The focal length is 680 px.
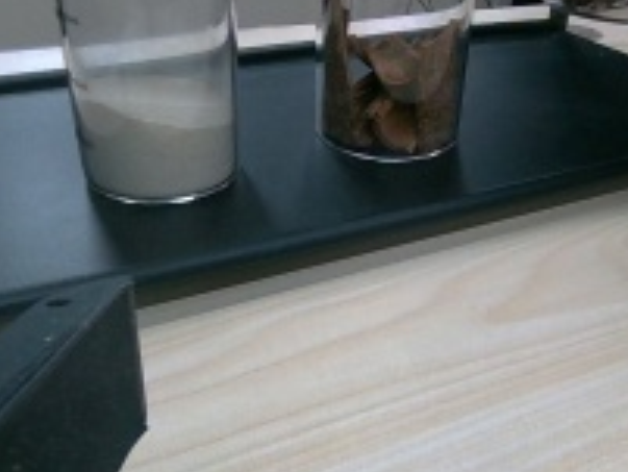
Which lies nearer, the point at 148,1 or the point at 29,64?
the point at 148,1

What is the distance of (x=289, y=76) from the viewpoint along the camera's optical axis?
37.1 centimetres

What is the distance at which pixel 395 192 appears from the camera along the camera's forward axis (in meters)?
0.264

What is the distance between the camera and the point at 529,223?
0.851ft

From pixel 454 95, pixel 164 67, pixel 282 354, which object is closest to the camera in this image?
pixel 282 354

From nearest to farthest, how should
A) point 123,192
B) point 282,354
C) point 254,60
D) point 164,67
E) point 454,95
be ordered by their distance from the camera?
1. point 282,354
2. point 164,67
3. point 123,192
4. point 454,95
5. point 254,60

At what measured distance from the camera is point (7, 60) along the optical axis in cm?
43.6

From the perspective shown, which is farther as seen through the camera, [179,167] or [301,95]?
[301,95]

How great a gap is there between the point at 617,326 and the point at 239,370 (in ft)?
0.383

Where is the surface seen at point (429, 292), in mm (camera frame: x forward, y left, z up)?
(222, -39, -19)

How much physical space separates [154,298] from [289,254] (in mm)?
44

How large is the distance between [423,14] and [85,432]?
0.708 feet

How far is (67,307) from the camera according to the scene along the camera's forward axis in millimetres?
87

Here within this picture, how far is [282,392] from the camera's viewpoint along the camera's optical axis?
7.23 inches

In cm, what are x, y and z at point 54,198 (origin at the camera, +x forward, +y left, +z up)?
(25.6, 9.3, 1.3)

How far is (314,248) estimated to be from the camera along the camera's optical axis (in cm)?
22.6

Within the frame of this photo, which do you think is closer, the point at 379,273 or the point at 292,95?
the point at 379,273

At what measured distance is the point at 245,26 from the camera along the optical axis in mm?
1679

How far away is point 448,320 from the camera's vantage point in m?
0.209

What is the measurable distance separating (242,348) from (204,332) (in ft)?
0.046

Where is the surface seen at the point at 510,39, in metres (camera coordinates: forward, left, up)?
(0.441, -0.130, 0.130)

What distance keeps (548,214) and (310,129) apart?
11.3 centimetres

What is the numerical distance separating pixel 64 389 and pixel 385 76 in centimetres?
21.8
